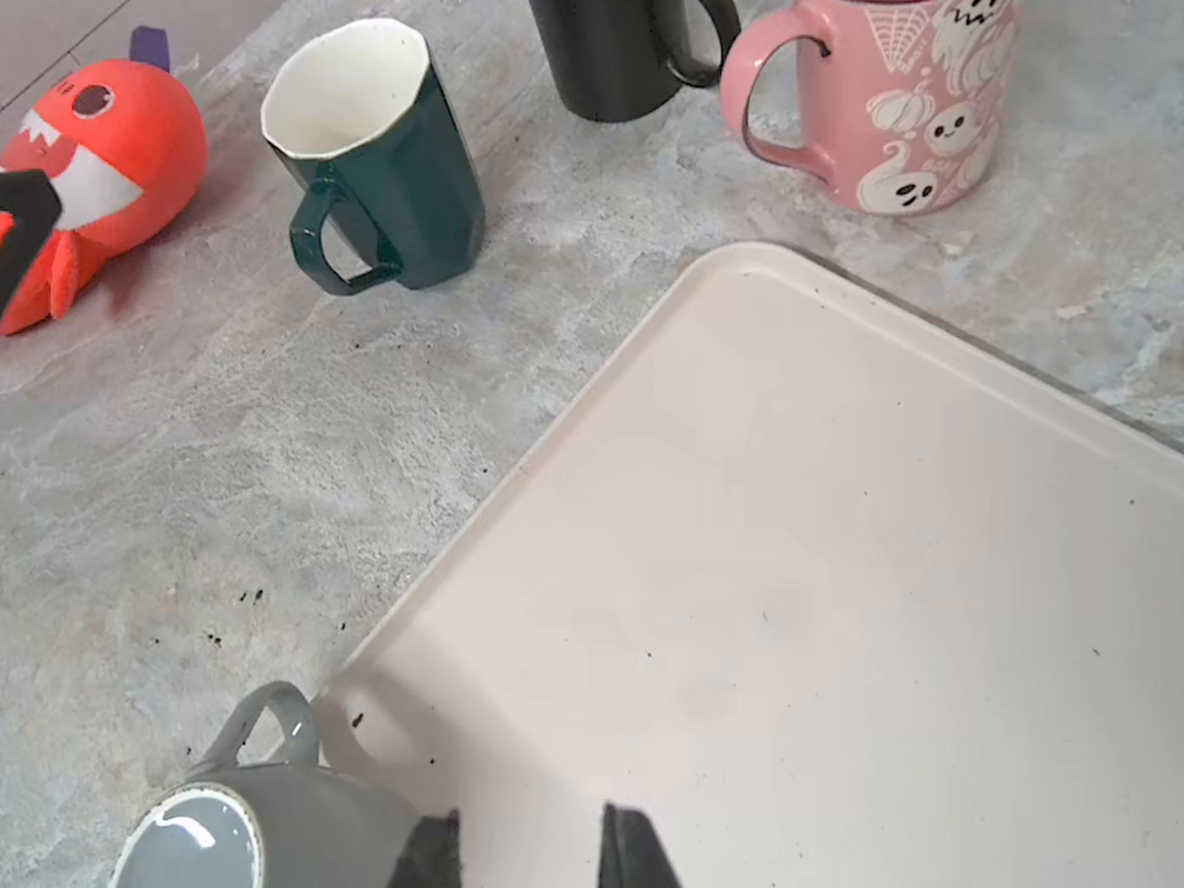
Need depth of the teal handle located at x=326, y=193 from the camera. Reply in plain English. Relative to the camera, the teal handle located at x=326, y=193 sits at a depth of 39.4 cm.
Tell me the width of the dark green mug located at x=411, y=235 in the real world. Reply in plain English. The width across the dark green mug located at x=411, y=235 works out to 7.8 cm.
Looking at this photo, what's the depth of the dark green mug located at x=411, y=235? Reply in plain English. Measured from the camera, the dark green mug located at x=411, y=235 is 43.7 cm away.
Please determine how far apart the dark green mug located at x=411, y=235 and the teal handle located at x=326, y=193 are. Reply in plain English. The teal handle located at x=326, y=193 lies at a distance from the dark green mug located at x=411, y=235 of about 5.6 cm.
